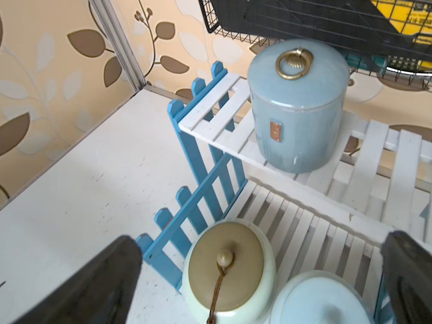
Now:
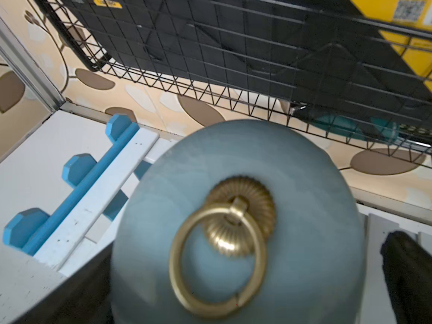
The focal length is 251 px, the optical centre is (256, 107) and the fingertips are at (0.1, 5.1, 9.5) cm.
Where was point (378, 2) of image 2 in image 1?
out of view
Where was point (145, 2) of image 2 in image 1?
out of view
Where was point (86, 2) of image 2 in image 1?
out of view
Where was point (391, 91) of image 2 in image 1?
[375, 28]
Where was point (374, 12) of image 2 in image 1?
out of view
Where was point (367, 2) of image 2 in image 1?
out of view
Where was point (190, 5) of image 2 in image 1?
out of view
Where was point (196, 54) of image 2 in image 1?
[275, 15]
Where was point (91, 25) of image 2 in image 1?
[220, 2]
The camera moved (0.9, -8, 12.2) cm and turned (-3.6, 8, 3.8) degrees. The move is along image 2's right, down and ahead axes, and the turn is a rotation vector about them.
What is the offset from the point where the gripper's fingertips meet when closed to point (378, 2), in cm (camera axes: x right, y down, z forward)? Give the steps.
In image 1: out of view, so can't triangulate
Depth by eye ≈ 8.4 cm
Right of the camera ≈ 4.1 cm
Down from the camera ≈ -3.3 cm
From the fingertips = (right, down, depth) − fingertips = (4.1, -3.3, 8.4) − (0.1, 5.1, 9.5) = (4.0, -8.4, -1.1) cm
Between the fingers? no
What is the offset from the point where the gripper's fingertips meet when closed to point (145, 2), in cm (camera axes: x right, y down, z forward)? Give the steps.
In image 1: out of view, so can't triangulate
Depth by eye ≈ 12.1 cm
Right of the camera ≈ -5.4 cm
Down from the camera ≈ -4.7 cm
From the fingertips = (right, down, depth) − fingertips = (-5.4, -4.7, 12.1) − (0.1, 5.1, 9.5) = (-5.5, -9.8, 2.6) cm
Between the fingers? no
